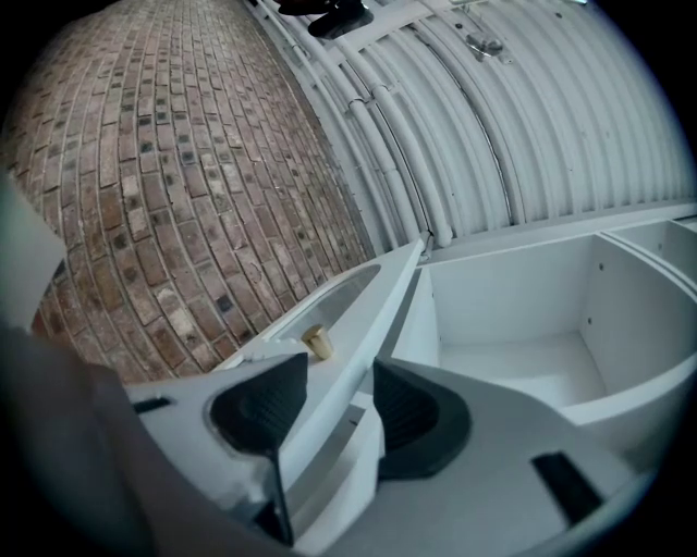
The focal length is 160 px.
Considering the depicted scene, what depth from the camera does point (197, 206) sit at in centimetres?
34.0

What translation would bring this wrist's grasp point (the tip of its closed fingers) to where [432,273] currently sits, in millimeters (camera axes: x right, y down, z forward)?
(205, -61, 232)

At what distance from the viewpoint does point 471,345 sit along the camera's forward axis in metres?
0.340

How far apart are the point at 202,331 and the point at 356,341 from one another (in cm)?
42.3

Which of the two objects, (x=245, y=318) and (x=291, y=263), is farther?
(x=291, y=263)

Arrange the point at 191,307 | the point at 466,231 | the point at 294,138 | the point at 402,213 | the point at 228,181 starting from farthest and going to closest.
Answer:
the point at 466,231, the point at 402,213, the point at 294,138, the point at 228,181, the point at 191,307

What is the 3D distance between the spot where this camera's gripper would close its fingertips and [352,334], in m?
0.025

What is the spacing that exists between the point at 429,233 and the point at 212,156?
1315 millimetres

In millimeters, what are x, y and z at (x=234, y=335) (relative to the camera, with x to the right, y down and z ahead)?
(-293, 158, 385)

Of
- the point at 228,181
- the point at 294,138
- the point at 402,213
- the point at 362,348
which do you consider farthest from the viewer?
the point at 402,213

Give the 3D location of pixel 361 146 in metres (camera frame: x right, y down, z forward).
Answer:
(0.106, -0.780, 0.829)

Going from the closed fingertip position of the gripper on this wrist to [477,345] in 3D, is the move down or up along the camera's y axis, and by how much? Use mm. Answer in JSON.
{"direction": "down", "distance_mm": 119}

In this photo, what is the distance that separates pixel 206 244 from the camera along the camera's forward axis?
0.358 metres

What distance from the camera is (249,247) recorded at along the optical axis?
0.455 meters

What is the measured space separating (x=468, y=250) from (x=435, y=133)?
0.845 meters

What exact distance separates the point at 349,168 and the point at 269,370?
3.772ft

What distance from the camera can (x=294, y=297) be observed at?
55.5 centimetres

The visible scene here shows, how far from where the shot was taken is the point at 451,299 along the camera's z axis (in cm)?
33.6

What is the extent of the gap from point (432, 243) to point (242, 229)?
1.115 metres

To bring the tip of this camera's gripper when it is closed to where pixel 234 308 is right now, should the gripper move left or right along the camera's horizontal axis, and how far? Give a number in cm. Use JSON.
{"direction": "left", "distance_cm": 28.8}

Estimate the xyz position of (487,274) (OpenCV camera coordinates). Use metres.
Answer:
(0.296, -0.005, 0.277)

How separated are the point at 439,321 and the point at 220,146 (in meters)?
0.837

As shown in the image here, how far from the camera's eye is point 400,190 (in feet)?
2.634

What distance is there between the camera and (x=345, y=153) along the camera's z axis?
906 mm

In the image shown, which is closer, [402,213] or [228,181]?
[228,181]

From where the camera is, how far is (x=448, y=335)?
365mm

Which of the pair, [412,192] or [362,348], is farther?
[412,192]
